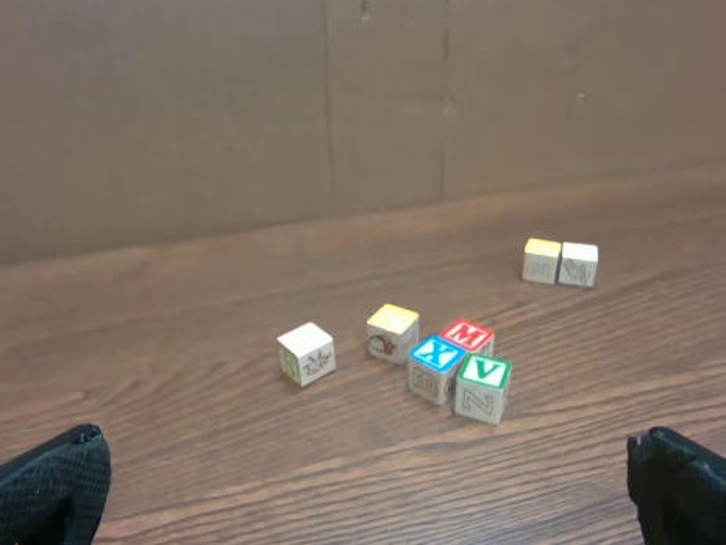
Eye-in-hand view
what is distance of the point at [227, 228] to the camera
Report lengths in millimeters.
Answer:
623 mm.
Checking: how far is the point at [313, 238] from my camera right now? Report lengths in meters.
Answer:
0.588 m.
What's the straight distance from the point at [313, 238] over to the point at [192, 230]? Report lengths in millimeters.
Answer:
150 mm.
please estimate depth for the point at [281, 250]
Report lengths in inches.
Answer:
22.1 in.
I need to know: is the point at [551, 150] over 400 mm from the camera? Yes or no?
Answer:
Yes.
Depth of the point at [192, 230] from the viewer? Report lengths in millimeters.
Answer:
613 mm.
